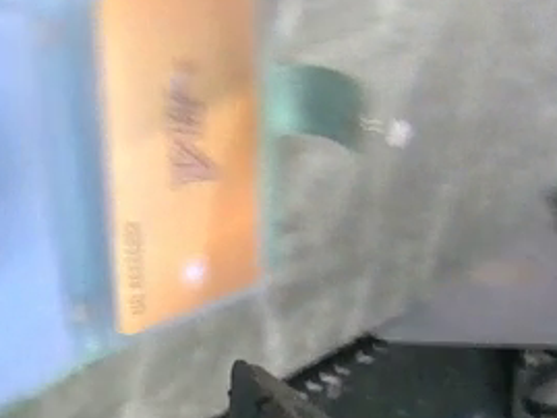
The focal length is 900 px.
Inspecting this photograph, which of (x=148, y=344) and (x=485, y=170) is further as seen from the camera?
(x=485, y=170)

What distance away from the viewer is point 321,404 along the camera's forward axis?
335 mm

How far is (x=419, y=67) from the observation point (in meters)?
0.346

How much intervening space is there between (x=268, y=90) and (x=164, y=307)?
0.258 ft

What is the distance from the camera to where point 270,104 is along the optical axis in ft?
0.922

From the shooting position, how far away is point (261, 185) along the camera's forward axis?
0.932 feet

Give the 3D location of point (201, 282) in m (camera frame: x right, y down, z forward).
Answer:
(-0.022, 0.020, 0.247)

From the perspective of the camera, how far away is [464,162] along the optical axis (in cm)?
39.0

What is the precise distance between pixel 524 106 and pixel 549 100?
0.083 feet

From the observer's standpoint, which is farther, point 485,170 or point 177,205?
point 485,170

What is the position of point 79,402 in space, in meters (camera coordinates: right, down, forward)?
(-0.054, 0.053, 0.237)

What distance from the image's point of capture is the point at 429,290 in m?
0.385

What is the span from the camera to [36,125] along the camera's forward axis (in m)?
0.201

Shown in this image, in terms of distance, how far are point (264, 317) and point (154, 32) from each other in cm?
11.5

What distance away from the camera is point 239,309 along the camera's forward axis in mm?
286

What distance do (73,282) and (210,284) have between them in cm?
4.5

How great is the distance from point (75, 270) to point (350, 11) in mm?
139

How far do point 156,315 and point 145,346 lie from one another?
23mm

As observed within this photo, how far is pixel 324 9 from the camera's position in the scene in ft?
0.965

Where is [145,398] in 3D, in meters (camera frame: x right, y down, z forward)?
(-0.039, 0.056, 0.258)
